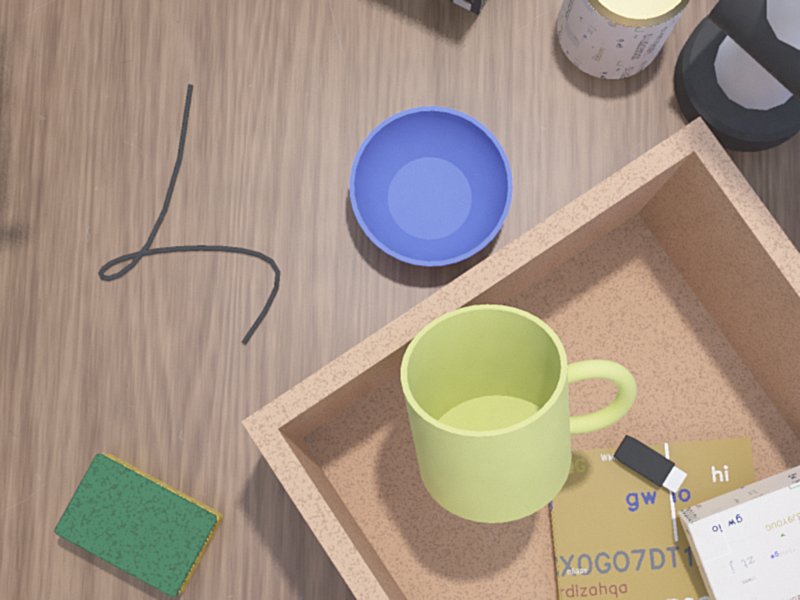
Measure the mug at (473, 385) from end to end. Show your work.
True size ≈ 11.1 cm
Opposite edges: (415, 336), (569, 467)
Apparent size = √((569 - 415)² + (467 - 336)²) = 202 px
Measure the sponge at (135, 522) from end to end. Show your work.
True size ≈ 9.0 cm
Opposite edges: (76, 490), (201, 558)
Apparent size = √((201 - 76)² + (558 - 490)²) = 142 px
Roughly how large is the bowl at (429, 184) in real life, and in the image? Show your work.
True size ≈ 10.5 cm
Opposite edges: (374, 129), (488, 242)
Apparent size = √((488 - 374)² + (242 - 129)²) = 161 px
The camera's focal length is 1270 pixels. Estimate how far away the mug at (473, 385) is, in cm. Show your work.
Distance from the camera = focal length · true size / apparent size = 1270 · 11.1 / 202 = 69.8 cm
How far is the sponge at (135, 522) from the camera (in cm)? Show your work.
Distance from the camera = focal length · true size / apparent size = 1270 · 9.0 / 142 = 80.5 cm
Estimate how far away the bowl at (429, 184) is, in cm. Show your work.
Distance from the camera = focal length · true size / apparent size = 1270 · 10.5 / 161 = 82.8 cm
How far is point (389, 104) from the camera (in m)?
0.873
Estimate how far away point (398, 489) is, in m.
0.834
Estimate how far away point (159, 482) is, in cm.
82.2
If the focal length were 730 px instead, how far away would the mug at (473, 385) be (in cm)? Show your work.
Distance from the camera = focal length · true size / apparent size = 730 · 11.1 / 202 = 40.1 cm
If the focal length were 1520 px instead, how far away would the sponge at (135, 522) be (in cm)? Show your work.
Distance from the camera = focal length · true size / apparent size = 1520 · 9.0 / 142 = 96.3 cm
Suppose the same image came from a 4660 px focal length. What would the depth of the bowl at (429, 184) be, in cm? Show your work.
Distance from the camera = focal length · true size / apparent size = 4660 · 10.5 / 161 = 303.9 cm
